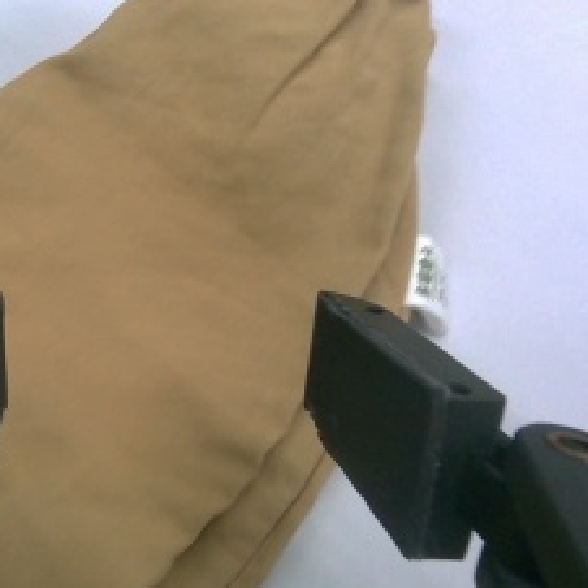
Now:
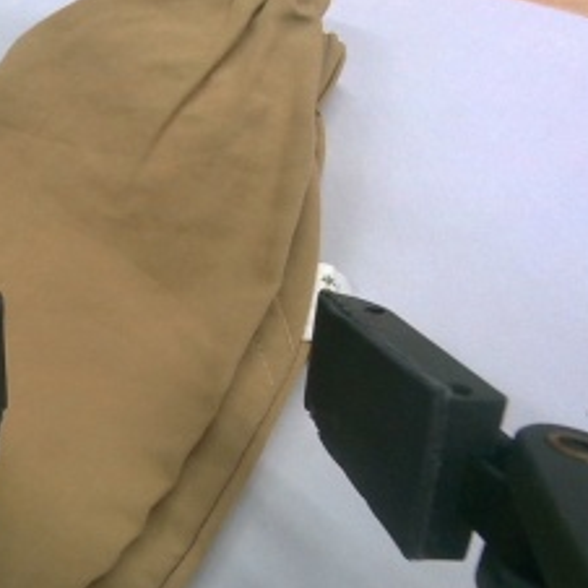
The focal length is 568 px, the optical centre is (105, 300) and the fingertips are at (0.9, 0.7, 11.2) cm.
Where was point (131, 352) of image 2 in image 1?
[235, 310]
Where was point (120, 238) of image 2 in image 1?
[225, 201]
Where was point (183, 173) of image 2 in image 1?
[290, 140]
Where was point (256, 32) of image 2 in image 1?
[366, 8]
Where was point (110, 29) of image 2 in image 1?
[217, 0]
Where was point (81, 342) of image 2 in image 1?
[185, 298]
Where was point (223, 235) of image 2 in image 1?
[329, 201]
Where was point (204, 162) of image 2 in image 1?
[312, 131]
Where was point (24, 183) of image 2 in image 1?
[126, 144]
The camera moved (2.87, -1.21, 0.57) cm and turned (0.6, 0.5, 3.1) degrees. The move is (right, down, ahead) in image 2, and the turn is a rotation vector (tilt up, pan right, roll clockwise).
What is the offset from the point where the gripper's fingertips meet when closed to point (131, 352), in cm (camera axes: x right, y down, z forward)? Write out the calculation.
In image 1: (235, 310)
Lens distortion: small
Without the rotation = (235, 310) rotated by (-0.6, -0.5, -3.1) degrees = (230, 309)
Shift in x = 230 - 131 = 99 px
Pixels from centre = 230 - 105 = 125 px
Depth = (focal length * move right - pixels from centre * move ahead) / shift = (568 * 2.87 - 125 * 0.57) / 99 = (1630.16 - 71.25) / 99 = 1558.91 / 99 = 15.7 cm
Right of the camera = (x - centre x) * depth / focal length = (131 - 105) * 15.7 / 568 = 0.7 cm
Down from the camera = (y - centre y) * depth / focal length = (352 - 300) * 15.7 / 568 = 1.4 cm
From the fingertips = (right, down, depth) - fingertips = (0.7, 1.4, 15.7) - (0.9, 0.7, 11.2) = (-0.2, 0.7, 4.5) cm
Between the fingers? no
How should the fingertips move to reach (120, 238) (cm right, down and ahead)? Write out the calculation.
In image 1: (225, 201)
Lens distortion: small
Without the rotation = (225, 201) rotated by (-0.6, -0.5, -3.1) degrees = (214, 201)
Shift in x = 214 - 120 = 94 px
Pixels from centre = 214 - 105 = 109 px
Depth = (focal length * move right - pixels from centre * move ahead) / shift = (568 * 2.87 - 109 * 0.57) / 94 = (1630.16 - 62.13) / 94 = 1568.03 / 94 = 16.7 cm
Right of the camera = (x - centre x) * depth / focal length = (120 - 105) * 16.7 / 568 = 0.4 cm
Down from the camera = (y - centre y) * depth / focal length = (238 - 300) * 16.7 / 568 = -1.8 cm
From the fingertips = (right, down, depth) - fingertips = (0.4, -1.8, 16.7) - (0.9, 0.7, 11.2) = (-0.5, -2.5, 5.5) cm
Between the fingers? no
